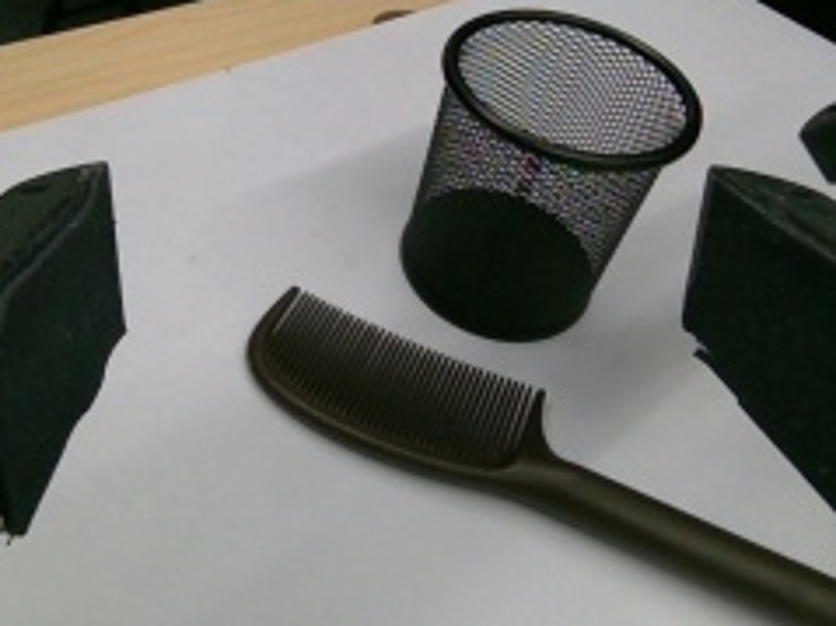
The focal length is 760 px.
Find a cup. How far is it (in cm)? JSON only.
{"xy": [571, 110], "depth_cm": 30.8}
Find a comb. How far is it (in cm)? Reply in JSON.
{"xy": [435, 414], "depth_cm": 26.7}
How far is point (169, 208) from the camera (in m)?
0.327
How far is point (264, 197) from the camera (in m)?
0.340
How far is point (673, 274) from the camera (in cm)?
34.1
